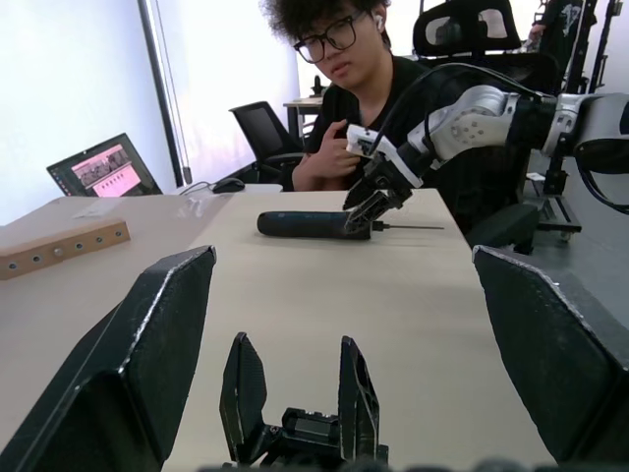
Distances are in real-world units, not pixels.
Operator: Estimate the distance that separates pixel column 187, row 365 and pixel column 455, row 117. Use a full sentence.
Robot: Between pixel column 187, row 365 and pixel column 455, row 117, the distance is 17.0 inches.
Operator: What's the distance between pixel column 30, row 266 and pixel column 423, row 215? Use a full sentence.
Robot: Pixel column 30, row 266 and pixel column 423, row 215 sit about 22.3 inches from each other.
Operator: Of pixel column 600, row 142 and pixel column 324, row 118, which sits deeper in the scene? Use a full sentence.
Robot: Of the two, pixel column 600, row 142 and pixel column 324, row 118, the farther is pixel column 324, row 118.
Operator: is pixel column 187, row 365 behind pixel column 423, row 215 depth-wise
Robot: no
Operator: Measure how far pixel column 324, row 118 and pixel column 576, row 326 are from each other. Use a full sentence.
Robot: Measured point to point, pixel column 324, row 118 and pixel column 576, row 326 are 42.5 inches apart.
